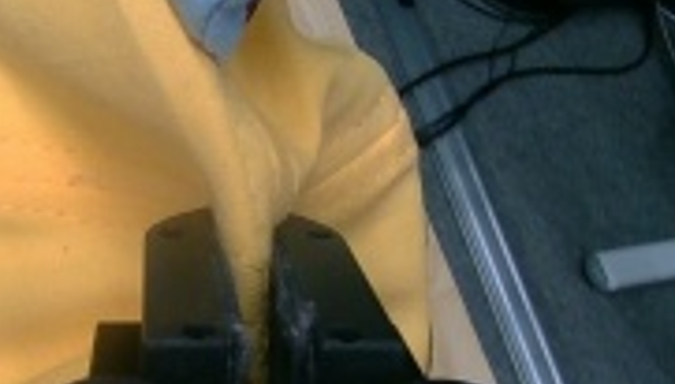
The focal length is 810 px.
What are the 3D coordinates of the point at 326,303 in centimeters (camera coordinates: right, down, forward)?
(-0.1, 1.2, 8.6)

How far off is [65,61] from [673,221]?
5.829 ft

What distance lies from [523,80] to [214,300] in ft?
5.56

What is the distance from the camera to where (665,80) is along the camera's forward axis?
1.95 m

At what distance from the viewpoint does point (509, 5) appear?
1.80 meters

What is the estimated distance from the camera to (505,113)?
1656 millimetres

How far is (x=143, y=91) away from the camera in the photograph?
108 millimetres

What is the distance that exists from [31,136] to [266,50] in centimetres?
4.1

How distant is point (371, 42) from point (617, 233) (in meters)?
0.58

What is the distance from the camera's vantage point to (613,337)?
154.6 cm

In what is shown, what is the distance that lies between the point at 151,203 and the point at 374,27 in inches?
58.66

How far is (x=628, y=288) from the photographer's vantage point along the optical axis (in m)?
1.61

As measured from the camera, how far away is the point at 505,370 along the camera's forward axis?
4.577 feet

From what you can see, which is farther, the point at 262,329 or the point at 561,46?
the point at 561,46

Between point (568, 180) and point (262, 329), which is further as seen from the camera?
point (568, 180)

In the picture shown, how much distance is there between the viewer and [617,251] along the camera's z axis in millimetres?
1595

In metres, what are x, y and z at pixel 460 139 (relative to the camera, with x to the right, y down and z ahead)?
(0.212, -0.092, 1.569)

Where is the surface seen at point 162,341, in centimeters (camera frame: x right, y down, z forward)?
(-1.7, 1.5, 7.7)

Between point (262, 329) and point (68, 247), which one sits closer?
point (262, 329)

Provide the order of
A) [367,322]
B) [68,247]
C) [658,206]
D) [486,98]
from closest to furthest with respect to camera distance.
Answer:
[367,322]
[68,247]
[486,98]
[658,206]

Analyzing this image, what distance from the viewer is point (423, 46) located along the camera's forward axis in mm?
1622

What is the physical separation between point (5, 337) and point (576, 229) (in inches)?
61.52

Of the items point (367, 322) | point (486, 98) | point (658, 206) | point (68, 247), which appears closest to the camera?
point (367, 322)
